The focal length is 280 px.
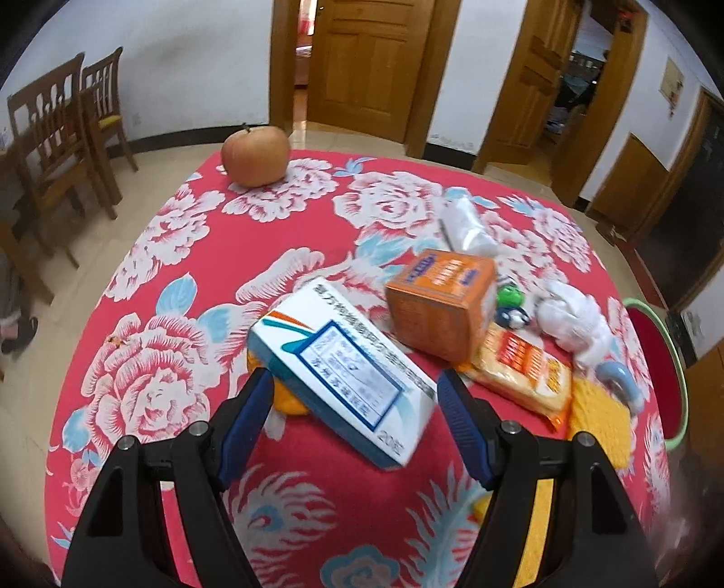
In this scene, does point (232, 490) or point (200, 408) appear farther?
point (200, 408)

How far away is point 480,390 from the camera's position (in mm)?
157

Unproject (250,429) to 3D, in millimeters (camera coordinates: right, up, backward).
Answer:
(-37, -45, -84)

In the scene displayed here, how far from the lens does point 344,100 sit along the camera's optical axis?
1.609 meters

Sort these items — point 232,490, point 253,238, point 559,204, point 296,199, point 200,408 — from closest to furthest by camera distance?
point 232,490 < point 200,408 < point 253,238 < point 296,199 < point 559,204

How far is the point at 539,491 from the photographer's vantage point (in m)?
0.104

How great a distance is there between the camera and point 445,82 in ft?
3.827

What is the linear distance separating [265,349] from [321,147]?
5.705ft

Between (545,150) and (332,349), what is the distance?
3726 mm

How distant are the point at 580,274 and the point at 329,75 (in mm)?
2034

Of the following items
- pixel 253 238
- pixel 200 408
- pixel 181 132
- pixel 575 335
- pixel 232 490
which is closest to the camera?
pixel 232 490

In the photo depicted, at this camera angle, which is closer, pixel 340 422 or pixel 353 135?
pixel 340 422

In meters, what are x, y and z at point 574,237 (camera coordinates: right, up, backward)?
(0.311, 0.089, -0.303)

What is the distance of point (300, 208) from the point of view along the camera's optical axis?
9.57 inches

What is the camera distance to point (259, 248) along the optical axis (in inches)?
8.15

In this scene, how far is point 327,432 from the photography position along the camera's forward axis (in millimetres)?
134

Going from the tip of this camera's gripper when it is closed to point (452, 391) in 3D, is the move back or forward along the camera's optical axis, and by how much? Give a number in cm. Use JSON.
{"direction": "back", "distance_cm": 3.1}

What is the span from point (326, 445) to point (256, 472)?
0.040 meters

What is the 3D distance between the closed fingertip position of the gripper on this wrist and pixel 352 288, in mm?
75

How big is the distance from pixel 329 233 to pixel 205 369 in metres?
0.143

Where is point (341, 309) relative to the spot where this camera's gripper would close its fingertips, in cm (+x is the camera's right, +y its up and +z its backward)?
(-0.8, 3.0, -0.3)

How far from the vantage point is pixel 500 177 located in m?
1.679

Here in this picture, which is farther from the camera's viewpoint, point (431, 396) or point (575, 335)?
point (575, 335)

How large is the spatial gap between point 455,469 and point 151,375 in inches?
7.41

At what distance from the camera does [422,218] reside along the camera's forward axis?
0.256 meters

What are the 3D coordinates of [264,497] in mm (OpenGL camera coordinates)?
(-47, -99, -107)

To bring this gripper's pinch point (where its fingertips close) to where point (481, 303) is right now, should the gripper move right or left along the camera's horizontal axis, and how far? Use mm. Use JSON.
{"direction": "right", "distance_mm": 62}
